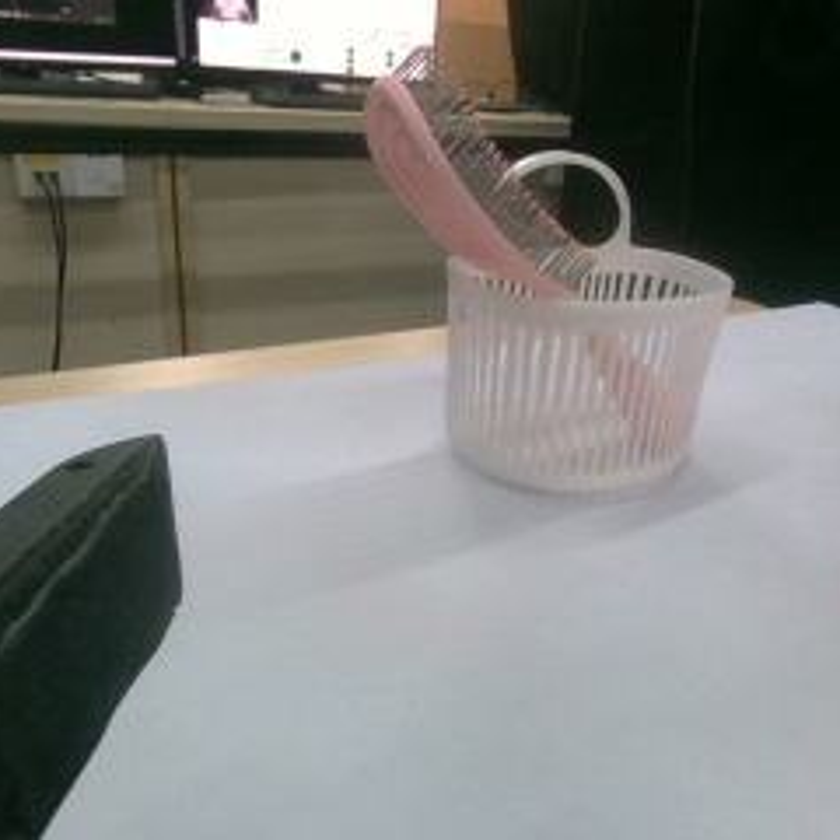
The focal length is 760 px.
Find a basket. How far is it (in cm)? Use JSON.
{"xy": [575, 372], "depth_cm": 32.0}
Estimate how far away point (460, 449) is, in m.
0.37
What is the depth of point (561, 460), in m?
0.34
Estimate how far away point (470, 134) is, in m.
0.28
